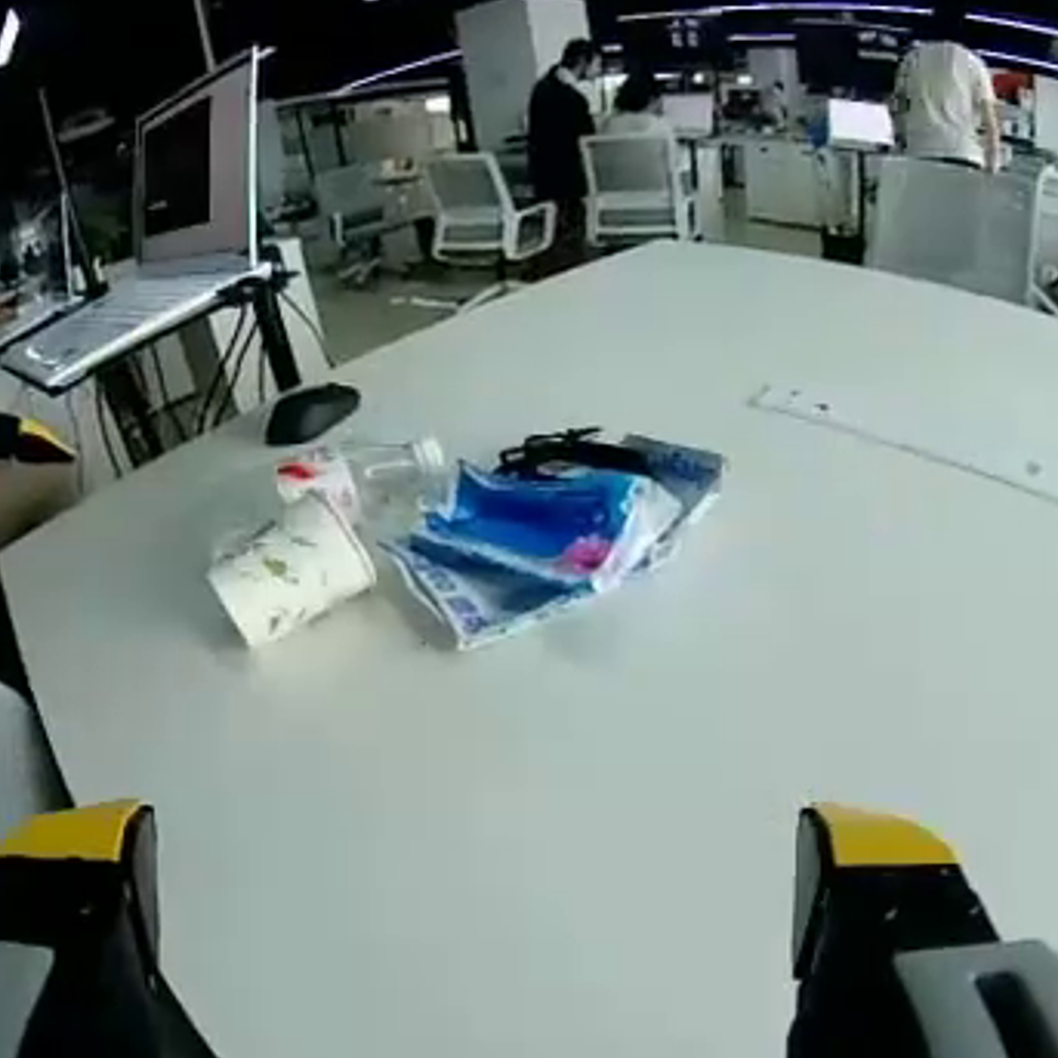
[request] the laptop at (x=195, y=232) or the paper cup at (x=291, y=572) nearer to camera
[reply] The paper cup.
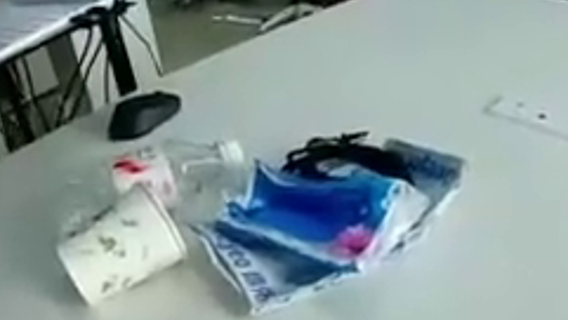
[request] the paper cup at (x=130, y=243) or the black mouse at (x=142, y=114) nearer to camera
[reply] The paper cup.
